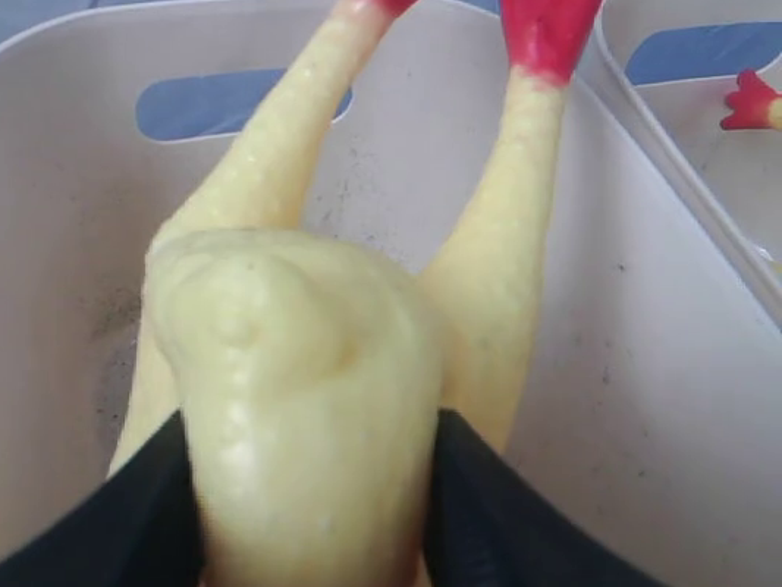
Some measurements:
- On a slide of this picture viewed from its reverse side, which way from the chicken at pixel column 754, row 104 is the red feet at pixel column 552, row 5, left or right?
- Right.
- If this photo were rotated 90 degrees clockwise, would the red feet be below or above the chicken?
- Above.
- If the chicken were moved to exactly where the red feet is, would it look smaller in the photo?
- No.
